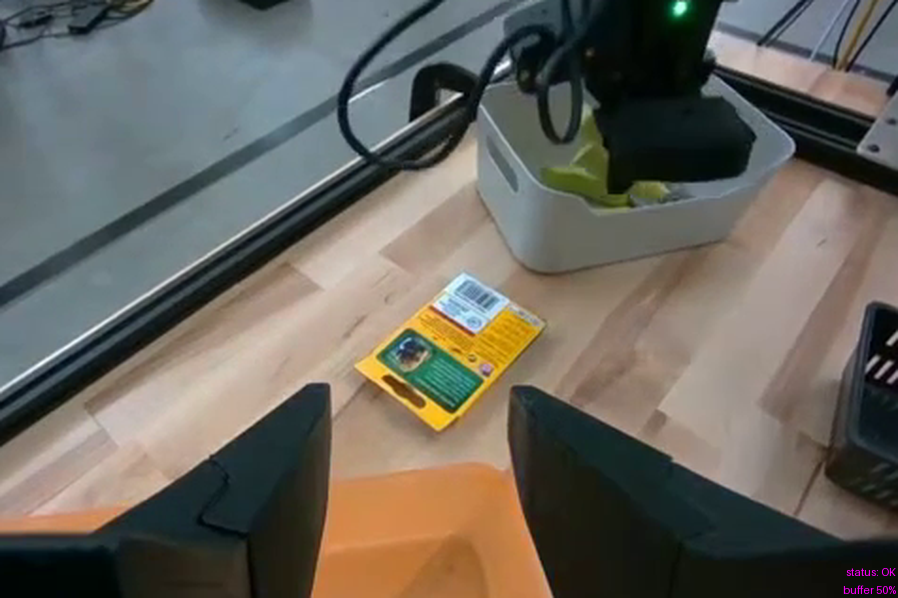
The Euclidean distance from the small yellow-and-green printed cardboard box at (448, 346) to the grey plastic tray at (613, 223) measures 142 mm.
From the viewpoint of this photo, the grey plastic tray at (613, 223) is 412 mm away.
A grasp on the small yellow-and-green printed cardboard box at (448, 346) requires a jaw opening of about 69 mm.
